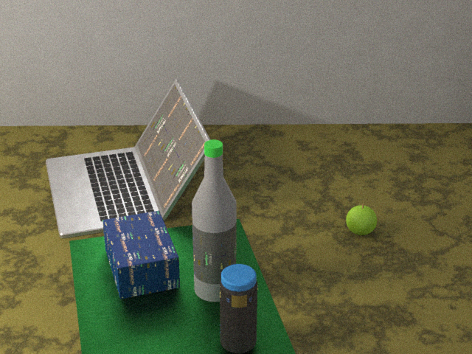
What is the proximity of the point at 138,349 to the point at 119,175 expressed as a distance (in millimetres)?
542

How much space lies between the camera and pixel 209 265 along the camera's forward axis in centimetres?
146.7

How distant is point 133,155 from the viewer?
1931mm

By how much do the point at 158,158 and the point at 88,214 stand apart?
0.669ft

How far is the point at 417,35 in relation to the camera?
1973 mm

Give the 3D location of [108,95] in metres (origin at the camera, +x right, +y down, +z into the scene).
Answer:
(-0.307, -0.197, 2.038)

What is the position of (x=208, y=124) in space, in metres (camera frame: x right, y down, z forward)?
(-0.068, -0.130, 2.084)

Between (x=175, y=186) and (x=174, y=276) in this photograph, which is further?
(x=175, y=186)

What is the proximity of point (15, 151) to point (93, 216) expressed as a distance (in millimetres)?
363

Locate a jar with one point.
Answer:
(238, 308)

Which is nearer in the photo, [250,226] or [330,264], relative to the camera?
[330,264]

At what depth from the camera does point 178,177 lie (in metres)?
1.716

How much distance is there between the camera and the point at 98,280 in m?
1.559

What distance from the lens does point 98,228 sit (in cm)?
168.3

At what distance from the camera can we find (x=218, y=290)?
4.906 feet

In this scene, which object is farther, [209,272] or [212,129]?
[212,129]

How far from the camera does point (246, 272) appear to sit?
1.344 m

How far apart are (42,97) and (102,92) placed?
0.147m

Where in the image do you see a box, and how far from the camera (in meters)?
(141, 254), 1.510 meters
